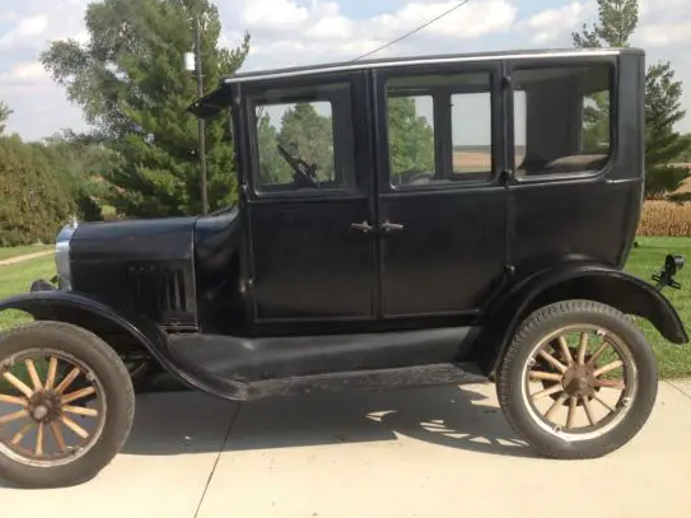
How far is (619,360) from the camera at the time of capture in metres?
3.84

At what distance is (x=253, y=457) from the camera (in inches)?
152

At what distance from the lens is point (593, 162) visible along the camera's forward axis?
151 inches

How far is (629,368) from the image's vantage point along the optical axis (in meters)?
3.78

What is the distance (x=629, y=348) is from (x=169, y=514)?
2.36 m

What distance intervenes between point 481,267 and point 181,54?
2123 cm

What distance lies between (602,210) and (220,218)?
2.02 m

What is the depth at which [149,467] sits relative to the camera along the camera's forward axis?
3.77m

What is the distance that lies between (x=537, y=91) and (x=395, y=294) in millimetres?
1297

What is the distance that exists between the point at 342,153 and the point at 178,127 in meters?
18.5

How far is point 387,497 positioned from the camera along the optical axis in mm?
3373

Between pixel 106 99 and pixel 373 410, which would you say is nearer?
pixel 373 410

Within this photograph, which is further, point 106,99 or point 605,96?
point 106,99

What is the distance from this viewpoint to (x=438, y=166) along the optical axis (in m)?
3.89

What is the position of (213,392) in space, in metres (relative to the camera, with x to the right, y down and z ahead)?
(-0.65, 0.66, 3.63)

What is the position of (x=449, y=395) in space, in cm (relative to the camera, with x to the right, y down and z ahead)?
(67, 88, 480)

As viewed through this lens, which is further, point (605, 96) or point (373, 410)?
point (373, 410)

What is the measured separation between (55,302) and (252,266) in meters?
0.98

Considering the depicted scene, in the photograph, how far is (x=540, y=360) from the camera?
13.0ft

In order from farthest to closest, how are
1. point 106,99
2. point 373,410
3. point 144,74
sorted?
point 106,99 → point 144,74 → point 373,410

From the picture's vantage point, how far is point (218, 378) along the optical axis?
12.4ft

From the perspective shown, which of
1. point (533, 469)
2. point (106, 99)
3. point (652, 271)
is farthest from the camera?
point (106, 99)

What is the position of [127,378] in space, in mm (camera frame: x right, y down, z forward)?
(-1053, 579, 3562)
